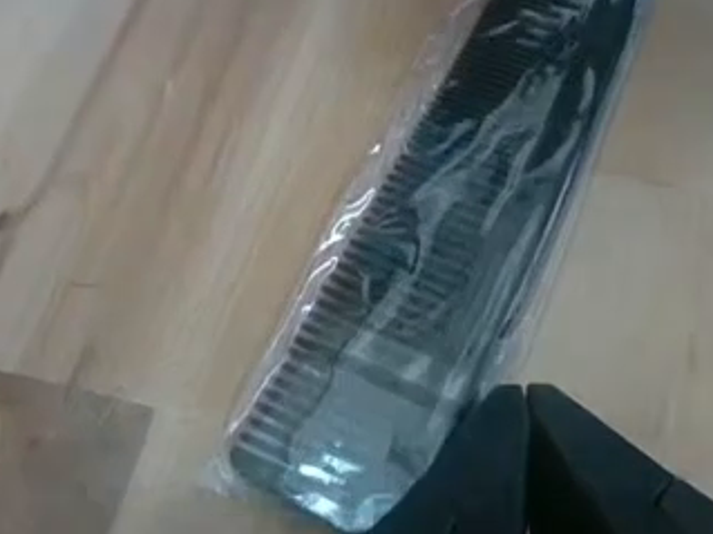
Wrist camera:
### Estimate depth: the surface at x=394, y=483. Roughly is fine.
Roughly 11cm.

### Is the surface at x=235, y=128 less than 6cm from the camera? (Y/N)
N.

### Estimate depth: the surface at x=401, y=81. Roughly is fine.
Roughly 14cm.

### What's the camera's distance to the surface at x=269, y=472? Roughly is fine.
Roughly 11cm.

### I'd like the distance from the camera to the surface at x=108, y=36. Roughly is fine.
Roughly 14cm.

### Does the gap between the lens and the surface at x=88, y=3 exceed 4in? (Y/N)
Y.

